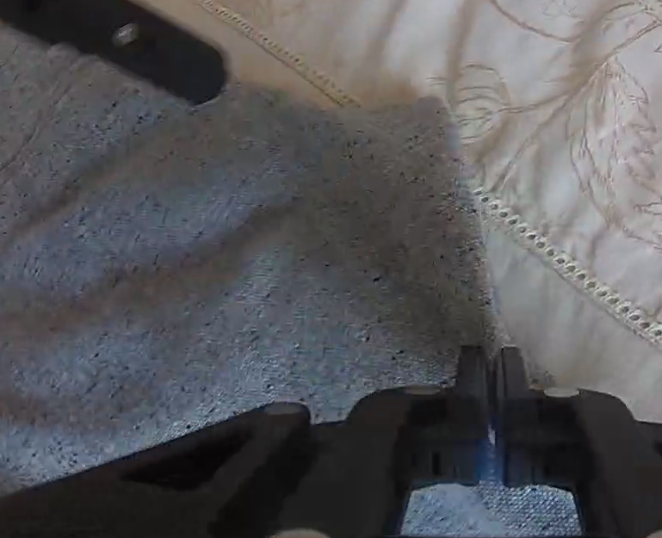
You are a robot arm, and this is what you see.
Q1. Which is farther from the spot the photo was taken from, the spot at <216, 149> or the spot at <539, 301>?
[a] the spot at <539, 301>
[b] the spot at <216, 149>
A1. b

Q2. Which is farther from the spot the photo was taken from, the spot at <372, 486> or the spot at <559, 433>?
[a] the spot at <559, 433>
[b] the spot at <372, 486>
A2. a

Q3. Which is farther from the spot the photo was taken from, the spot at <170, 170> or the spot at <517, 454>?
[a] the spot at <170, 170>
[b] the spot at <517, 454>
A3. a

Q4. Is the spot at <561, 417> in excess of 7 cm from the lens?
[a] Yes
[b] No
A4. a

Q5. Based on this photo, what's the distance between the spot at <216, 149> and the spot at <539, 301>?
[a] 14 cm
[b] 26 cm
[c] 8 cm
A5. a

